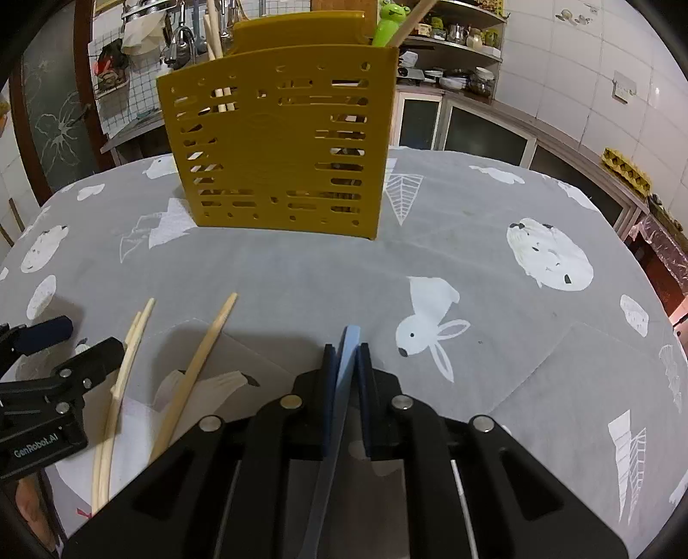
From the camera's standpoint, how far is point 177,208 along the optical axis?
0.205 meters

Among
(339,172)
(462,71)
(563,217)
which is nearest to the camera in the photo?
(339,172)

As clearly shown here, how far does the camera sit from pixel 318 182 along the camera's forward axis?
0.159 m

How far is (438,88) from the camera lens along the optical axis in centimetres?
101.3

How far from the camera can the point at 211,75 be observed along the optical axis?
10.3cm

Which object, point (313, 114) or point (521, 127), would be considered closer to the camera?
point (313, 114)

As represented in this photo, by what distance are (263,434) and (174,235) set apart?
7.28 inches

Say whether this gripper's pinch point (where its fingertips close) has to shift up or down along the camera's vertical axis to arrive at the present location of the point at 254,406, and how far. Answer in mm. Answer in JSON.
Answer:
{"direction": "down", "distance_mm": 20}

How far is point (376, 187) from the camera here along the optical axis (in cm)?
15.8

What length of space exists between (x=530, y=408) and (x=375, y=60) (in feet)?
0.647

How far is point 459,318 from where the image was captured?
14.1 cm

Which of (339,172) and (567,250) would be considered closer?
(339,172)

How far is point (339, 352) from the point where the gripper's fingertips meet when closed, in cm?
0.6

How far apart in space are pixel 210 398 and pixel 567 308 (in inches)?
9.31

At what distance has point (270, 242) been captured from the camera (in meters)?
0.179

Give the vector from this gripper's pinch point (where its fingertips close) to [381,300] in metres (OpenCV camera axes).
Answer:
(0.019, -0.026, 0.019)

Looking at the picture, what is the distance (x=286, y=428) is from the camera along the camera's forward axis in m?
0.066

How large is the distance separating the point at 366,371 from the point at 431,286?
0.263 feet

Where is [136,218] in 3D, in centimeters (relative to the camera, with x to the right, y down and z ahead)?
(-20.7, -6.3, 19.7)

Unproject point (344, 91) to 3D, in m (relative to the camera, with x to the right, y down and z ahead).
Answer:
(0.000, -0.101, 0.114)

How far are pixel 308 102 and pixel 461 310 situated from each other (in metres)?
0.146

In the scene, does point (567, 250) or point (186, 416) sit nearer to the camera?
point (186, 416)

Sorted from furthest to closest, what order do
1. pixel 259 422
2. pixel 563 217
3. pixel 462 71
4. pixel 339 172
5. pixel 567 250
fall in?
pixel 462 71
pixel 563 217
pixel 567 250
pixel 339 172
pixel 259 422

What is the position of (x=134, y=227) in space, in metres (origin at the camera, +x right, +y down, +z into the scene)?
(-0.198, -0.051, 0.188)

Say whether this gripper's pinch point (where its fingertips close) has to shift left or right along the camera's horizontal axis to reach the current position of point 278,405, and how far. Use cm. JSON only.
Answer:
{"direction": "left", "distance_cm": 2.2}

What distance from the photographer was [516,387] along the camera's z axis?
0.367 ft

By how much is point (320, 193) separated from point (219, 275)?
0.084m
